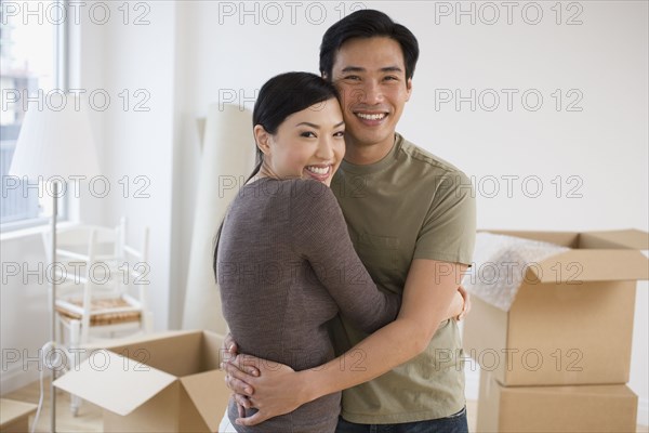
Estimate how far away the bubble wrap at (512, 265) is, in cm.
259.4
